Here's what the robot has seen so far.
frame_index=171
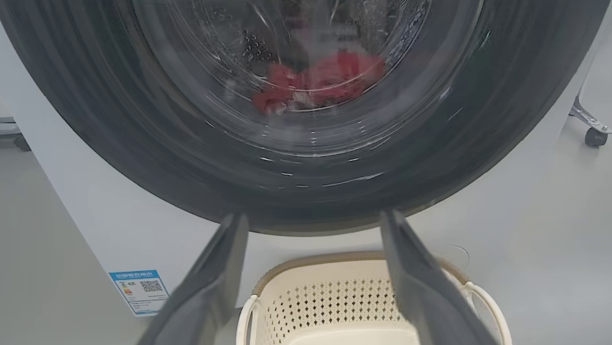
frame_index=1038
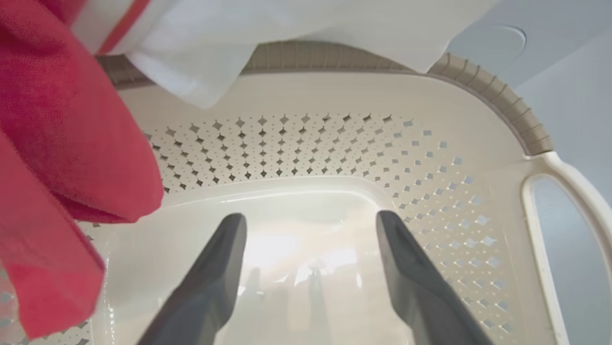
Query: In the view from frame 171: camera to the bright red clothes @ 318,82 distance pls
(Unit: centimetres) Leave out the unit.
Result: 40
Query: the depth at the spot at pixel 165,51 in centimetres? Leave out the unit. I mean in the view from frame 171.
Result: 31
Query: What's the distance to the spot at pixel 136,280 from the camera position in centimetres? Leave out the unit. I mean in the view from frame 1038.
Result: 24
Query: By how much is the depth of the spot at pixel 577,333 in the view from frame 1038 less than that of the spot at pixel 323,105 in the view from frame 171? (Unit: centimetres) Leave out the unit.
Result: 13
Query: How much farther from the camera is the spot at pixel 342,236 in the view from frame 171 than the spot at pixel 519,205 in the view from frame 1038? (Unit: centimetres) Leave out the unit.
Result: 28
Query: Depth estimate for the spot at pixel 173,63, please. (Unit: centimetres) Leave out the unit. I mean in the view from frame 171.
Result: 31
